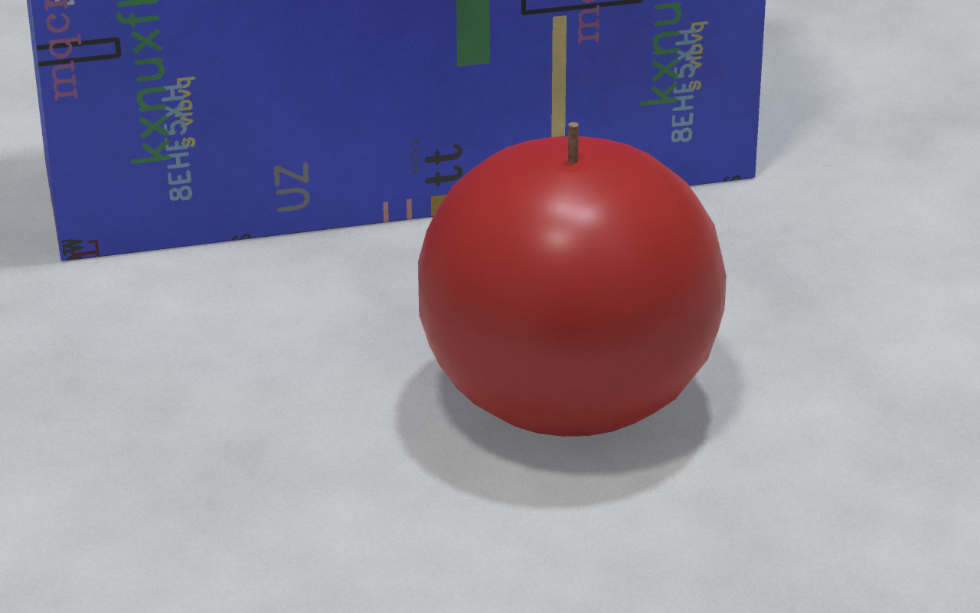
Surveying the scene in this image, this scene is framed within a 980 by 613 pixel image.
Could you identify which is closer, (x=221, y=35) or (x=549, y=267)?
(x=549, y=267)

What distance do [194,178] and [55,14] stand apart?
2.55 inches

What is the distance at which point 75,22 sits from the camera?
2.221 feet

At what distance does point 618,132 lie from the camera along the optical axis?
73.4 cm

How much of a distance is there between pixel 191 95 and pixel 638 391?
16.7 cm

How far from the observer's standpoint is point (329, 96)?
706mm

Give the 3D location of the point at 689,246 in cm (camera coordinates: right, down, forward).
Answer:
(4.9, -1.5, 61.1)

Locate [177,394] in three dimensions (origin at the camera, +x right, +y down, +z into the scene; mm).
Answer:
(-82, 23, 659)

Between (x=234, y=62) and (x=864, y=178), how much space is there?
0.195 metres

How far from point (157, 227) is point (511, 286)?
6.06 inches

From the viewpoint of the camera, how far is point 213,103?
69.9 cm

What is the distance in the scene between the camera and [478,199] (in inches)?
24.17

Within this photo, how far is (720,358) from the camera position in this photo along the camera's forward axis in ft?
2.206

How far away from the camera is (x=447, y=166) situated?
727 millimetres

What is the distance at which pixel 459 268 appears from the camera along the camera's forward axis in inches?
23.99

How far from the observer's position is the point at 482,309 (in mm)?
605

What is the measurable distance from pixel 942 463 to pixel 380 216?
0.188 metres

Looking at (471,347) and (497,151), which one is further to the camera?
(497,151)

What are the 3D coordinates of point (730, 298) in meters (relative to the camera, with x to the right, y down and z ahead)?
(0.067, -0.002, 0.697)

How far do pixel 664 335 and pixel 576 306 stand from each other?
0.95 inches
